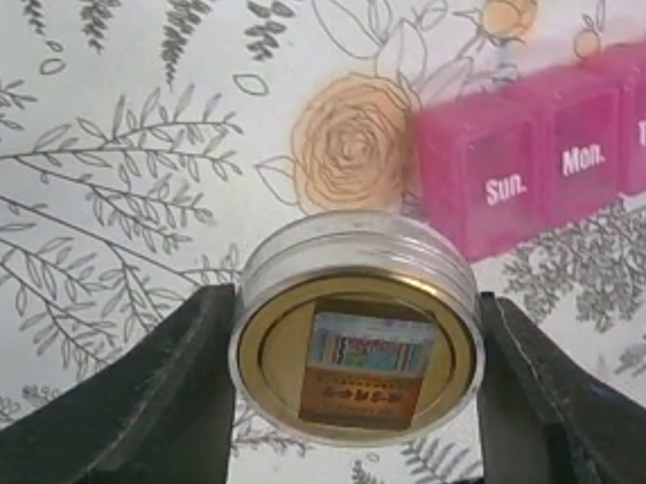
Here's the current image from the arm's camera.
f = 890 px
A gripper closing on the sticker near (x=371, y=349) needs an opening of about 2 cm.
